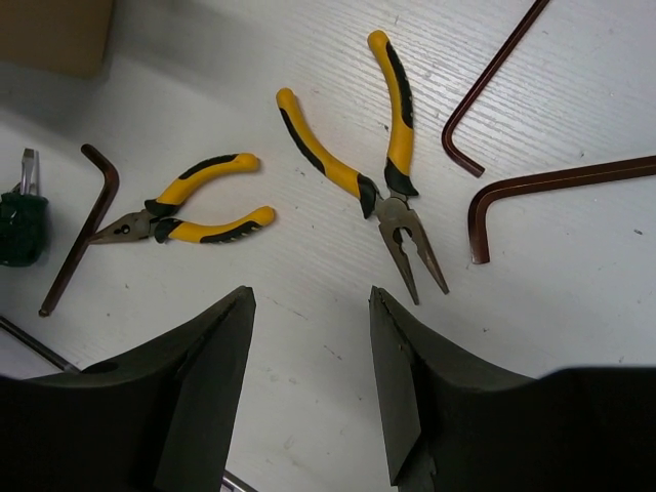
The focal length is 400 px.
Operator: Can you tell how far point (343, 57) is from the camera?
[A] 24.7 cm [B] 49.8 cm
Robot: A
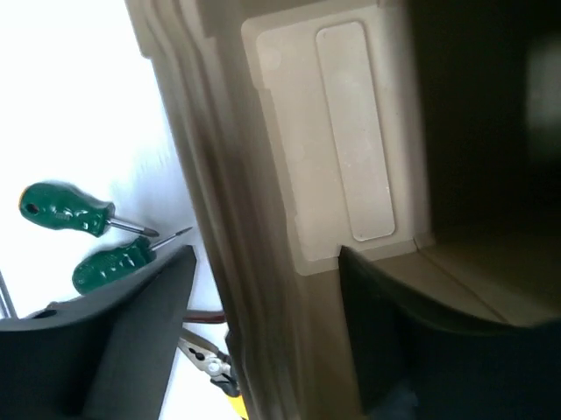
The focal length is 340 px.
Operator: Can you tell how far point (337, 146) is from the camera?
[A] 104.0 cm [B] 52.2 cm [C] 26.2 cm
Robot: C
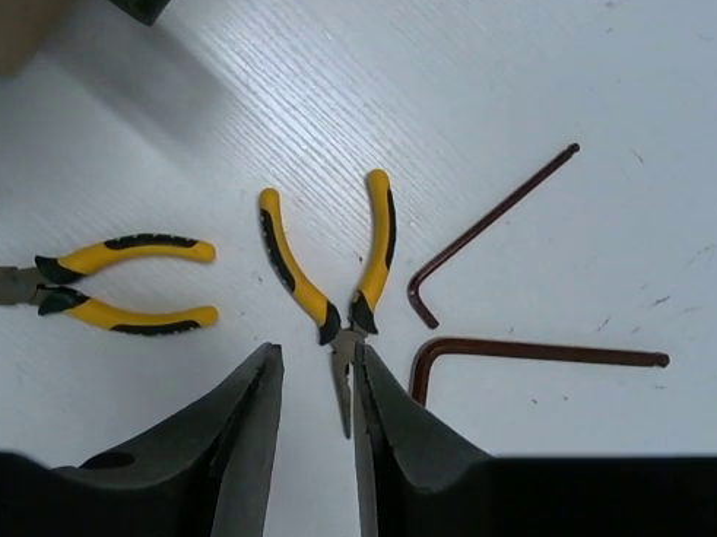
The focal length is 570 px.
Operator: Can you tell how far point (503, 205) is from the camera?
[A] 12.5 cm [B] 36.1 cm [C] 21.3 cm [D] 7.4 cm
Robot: B
